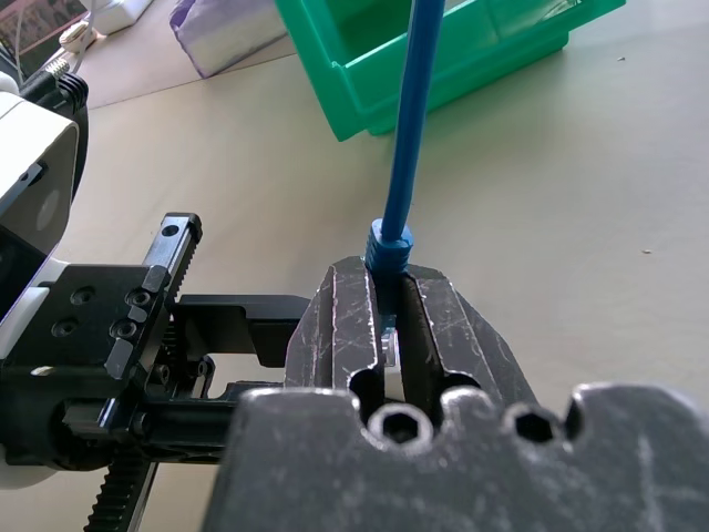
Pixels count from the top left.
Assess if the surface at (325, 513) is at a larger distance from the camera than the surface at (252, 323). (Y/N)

N

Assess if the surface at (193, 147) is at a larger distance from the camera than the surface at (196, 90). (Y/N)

N

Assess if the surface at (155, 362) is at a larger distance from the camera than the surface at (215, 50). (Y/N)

N

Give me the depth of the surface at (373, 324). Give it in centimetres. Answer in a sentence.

The surface at (373, 324) sits about 7.1 cm away.

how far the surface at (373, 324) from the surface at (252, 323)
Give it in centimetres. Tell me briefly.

About 7.0 cm.

